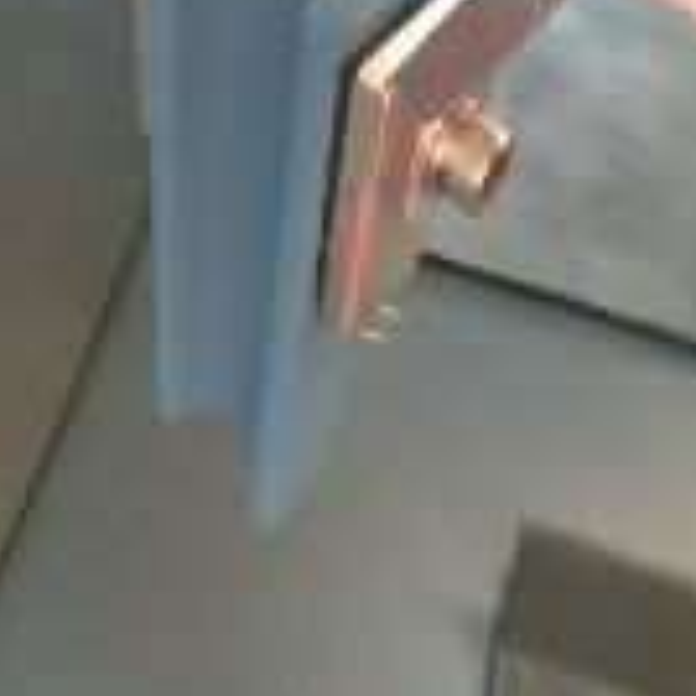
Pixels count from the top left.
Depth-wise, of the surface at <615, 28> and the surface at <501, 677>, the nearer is the surface at <501, 677>.
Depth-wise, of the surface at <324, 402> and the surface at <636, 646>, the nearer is the surface at <324, 402>.
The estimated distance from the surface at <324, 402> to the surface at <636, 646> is 22.0cm.
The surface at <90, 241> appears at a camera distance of 39.2cm.
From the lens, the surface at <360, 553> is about 36.3cm away.
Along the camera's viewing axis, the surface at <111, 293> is 40.3cm out.
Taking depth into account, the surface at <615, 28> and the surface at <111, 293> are 26.7cm apart.
